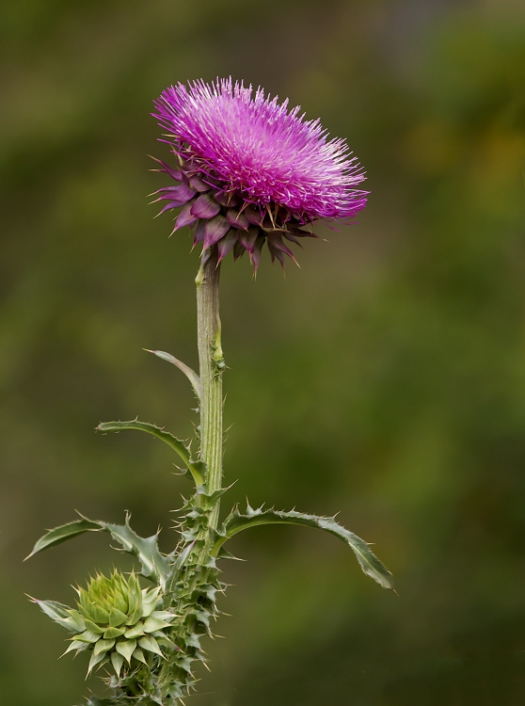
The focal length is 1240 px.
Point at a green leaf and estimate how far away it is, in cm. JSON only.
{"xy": [306, 521], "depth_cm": 28.8}
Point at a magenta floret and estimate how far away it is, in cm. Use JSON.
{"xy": [254, 165], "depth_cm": 30.0}
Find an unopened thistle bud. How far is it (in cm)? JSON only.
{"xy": [116, 621], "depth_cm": 27.5}
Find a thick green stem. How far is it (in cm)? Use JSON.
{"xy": [210, 372], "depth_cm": 30.6}
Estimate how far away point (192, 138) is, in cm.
30.2
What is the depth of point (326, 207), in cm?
31.0
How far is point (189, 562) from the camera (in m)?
0.300
